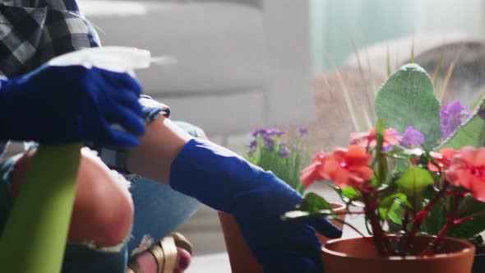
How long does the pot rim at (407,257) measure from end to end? About 15.7 cm
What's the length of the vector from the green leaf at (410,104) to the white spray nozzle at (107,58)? About 48.8 cm
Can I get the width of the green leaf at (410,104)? About 7.1 cm
